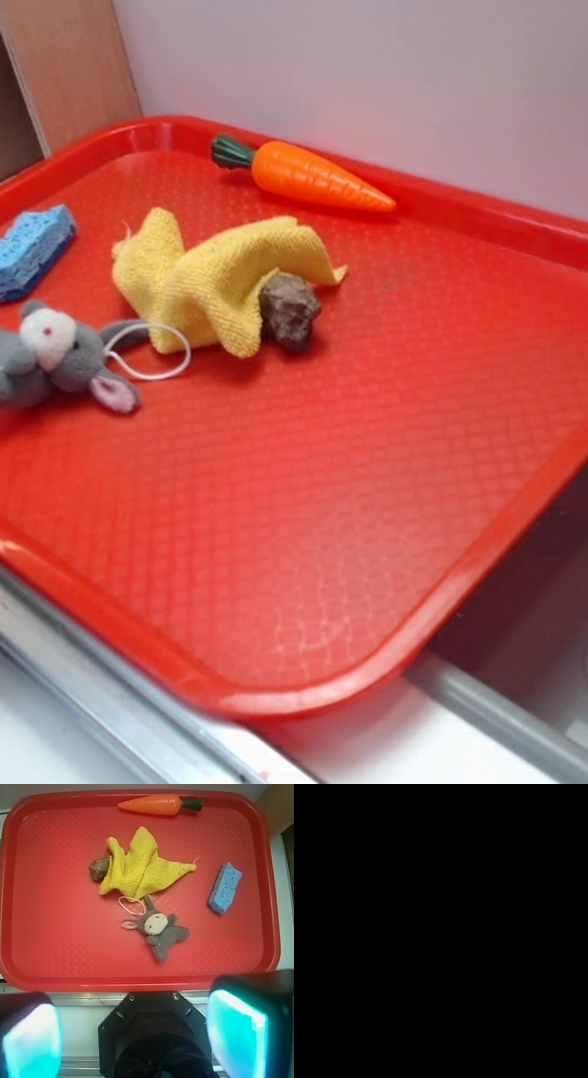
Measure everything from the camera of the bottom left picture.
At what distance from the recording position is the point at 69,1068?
27.2 centimetres

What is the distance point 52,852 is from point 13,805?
11.5 cm

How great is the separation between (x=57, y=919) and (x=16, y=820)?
0.587ft

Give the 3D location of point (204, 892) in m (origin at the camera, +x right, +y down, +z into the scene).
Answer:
(0.089, -0.059, 0.313)

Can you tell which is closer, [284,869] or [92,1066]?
[92,1066]

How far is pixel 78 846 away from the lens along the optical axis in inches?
12.18

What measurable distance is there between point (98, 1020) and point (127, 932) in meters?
0.135

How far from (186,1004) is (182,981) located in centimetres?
3.2

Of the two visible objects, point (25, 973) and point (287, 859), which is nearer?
point (25, 973)

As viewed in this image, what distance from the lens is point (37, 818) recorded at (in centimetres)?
31.1

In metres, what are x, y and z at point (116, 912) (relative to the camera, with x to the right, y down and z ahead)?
(-0.045, -0.028, 0.301)

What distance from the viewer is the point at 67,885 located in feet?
0.987

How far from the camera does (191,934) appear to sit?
0.304 meters

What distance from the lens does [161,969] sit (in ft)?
0.971

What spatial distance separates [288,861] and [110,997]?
364mm

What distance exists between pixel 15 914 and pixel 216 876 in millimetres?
315

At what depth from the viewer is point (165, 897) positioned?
308 millimetres

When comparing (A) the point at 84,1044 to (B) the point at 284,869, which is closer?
(A) the point at 84,1044

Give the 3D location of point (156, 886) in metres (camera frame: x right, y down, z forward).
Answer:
(0.013, -0.062, 0.286)

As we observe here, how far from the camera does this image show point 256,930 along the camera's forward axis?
31.3 cm

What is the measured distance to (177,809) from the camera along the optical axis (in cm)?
31.6
